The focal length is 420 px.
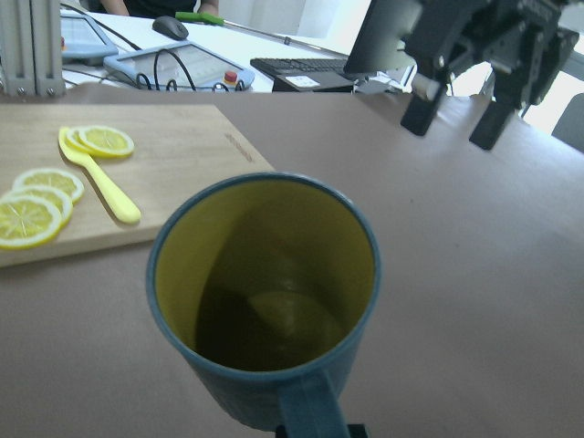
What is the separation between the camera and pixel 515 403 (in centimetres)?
38.8

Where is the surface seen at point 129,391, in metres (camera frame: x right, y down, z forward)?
(-0.114, 0.119, 0.296)

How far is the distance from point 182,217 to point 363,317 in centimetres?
6.9

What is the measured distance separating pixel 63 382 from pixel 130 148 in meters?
0.289

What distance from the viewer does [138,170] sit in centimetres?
48.1

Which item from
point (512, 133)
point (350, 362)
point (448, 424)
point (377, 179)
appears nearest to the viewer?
point (350, 362)

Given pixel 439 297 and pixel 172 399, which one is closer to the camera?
pixel 172 399

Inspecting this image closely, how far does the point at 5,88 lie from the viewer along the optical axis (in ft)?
1.651

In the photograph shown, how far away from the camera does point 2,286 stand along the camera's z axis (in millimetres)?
330

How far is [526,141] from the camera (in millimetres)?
1106

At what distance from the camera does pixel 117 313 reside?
1.126ft

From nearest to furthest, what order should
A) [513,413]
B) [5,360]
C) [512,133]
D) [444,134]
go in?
1. [5,360]
2. [513,413]
3. [444,134]
4. [512,133]

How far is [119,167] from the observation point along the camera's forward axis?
0.471 m

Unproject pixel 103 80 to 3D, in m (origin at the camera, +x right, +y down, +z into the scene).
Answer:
(-0.382, -0.285, 0.858)

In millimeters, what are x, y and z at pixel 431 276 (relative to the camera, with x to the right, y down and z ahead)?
(167, 65, 510)

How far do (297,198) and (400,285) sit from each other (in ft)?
1.149

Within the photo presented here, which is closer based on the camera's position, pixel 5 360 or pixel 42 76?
pixel 5 360

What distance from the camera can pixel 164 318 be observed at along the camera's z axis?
0.131 meters

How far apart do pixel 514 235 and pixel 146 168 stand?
54.4cm

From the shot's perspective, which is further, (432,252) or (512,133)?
(512,133)

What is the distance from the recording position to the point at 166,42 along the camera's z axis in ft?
3.806

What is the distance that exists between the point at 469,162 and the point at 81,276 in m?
0.750

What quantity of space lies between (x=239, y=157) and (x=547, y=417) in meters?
0.446
